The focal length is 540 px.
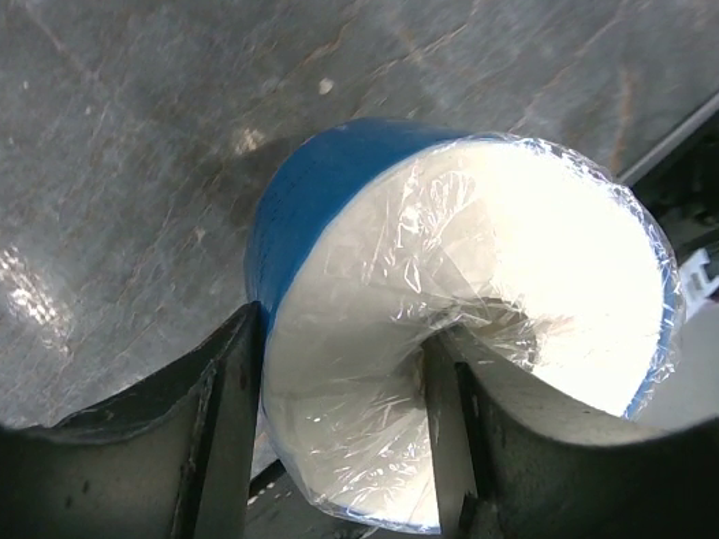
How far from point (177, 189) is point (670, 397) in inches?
15.24

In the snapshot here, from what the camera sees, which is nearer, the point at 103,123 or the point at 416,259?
the point at 416,259

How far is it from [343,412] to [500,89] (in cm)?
24.6

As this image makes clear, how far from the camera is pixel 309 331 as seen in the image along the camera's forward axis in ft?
0.41

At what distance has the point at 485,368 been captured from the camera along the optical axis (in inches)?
3.83

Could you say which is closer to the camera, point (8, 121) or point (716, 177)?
point (8, 121)

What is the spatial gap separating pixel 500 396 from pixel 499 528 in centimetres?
1.9

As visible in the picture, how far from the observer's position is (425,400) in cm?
13.7

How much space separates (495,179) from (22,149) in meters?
0.21

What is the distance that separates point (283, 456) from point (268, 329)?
0.107 feet

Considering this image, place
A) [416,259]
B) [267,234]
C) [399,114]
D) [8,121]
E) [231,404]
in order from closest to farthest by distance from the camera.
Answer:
1. [231,404]
2. [416,259]
3. [267,234]
4. [8,121]
5. [399,114]

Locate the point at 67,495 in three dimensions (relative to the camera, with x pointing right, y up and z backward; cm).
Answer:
(-2.7, -2.1, -4.9)

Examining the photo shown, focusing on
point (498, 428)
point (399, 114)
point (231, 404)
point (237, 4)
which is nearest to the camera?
point (498, 428)

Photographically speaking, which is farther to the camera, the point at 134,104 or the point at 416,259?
the point at 134,104

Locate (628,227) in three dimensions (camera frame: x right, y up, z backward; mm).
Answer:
(68, 11, -135)

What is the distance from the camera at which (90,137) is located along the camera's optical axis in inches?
9.24

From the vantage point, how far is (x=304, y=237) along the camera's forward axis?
0.414 ft

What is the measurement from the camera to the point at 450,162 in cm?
12.1

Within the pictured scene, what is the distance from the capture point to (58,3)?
221 millimetres

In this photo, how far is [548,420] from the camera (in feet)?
0.24

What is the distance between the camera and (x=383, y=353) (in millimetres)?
130

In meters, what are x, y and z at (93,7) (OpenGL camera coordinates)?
(-0.117, 0.115, -0.227)

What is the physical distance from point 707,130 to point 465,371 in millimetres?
378
